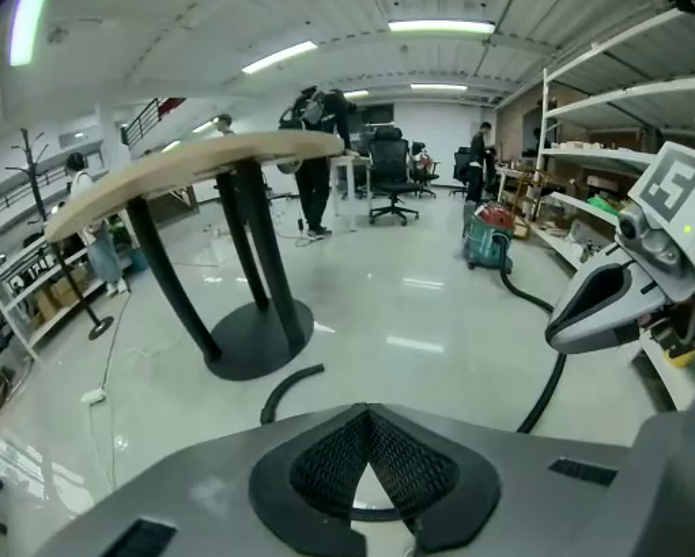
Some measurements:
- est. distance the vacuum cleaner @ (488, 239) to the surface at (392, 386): 1.2 metres
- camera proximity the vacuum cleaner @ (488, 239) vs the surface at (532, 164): The vacuum cleaner @ (488, 239)
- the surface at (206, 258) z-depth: 2.1 metres
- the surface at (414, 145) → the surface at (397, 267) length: 4.0 metres
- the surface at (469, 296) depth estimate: 1.1 metres
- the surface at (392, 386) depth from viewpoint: 0.6 metres
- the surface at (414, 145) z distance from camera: 4.1 metres
